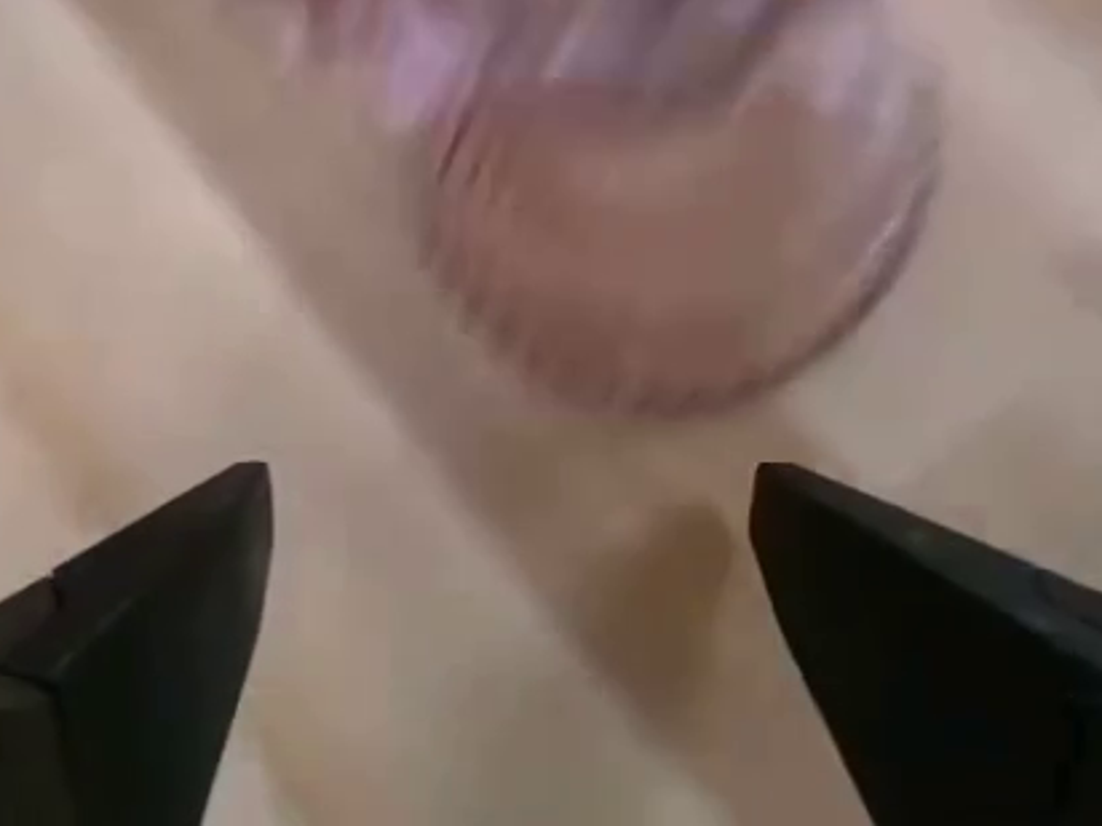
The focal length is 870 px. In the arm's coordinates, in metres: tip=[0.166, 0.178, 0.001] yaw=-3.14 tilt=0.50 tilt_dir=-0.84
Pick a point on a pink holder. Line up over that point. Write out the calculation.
Pink holder: pixel (672, 212)
Where the gripper would land: (559, 472)
Offset right in the picture ≈ 0.016 m
Offset up in the picture ≈ 0.039 m
Picture right, in the arm's axes = (cos(yaw), sin(yaw)) = (cos(-3.14), sin(-3.14)) = (-1.000, -0.002)
Picture up, in the arm's axes = (-sin(yaw), cos(yaw)) = (0.002, -1.000)
Move = offset right × picture right + offset up × picture up = 0.016 × (-1.000, -0.002) + 0.039 × (0.002, -1.000) = (-0.016, -0.039) m
Goal = tip + move = (0.166, 0.178) + (-0.016, -0.039) = (0.150, 0.139) m
Length of the move = √((-0.016)² + (-0.039)²) = 0.042 m
Lined up to begin with (within 0.02 m)? 0.042 ≥ 0.02, so no
